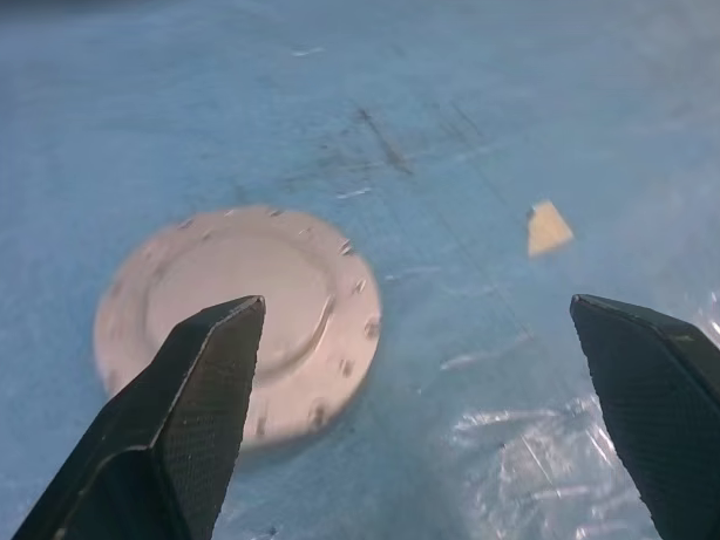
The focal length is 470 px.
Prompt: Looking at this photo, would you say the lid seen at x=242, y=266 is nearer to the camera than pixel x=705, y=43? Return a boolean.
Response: True

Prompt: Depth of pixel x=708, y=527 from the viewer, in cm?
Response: 6.2 cm

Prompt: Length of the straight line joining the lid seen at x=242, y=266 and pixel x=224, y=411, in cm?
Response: 9.4 cm

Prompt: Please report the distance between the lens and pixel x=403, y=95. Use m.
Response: 0.286 m

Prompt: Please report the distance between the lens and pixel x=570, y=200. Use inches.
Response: 9.8 in

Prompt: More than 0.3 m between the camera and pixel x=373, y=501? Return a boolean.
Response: False

